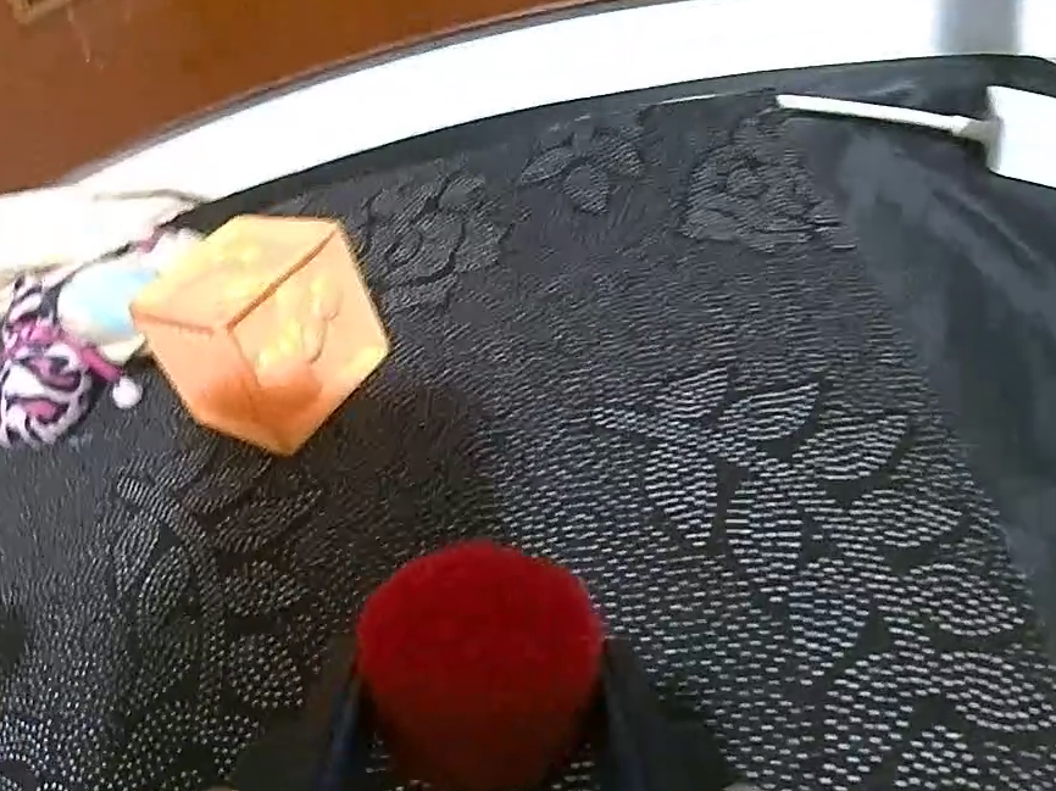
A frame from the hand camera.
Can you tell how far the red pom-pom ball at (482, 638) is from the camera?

11 centimeters.

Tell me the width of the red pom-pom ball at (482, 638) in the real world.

4 centimeters.

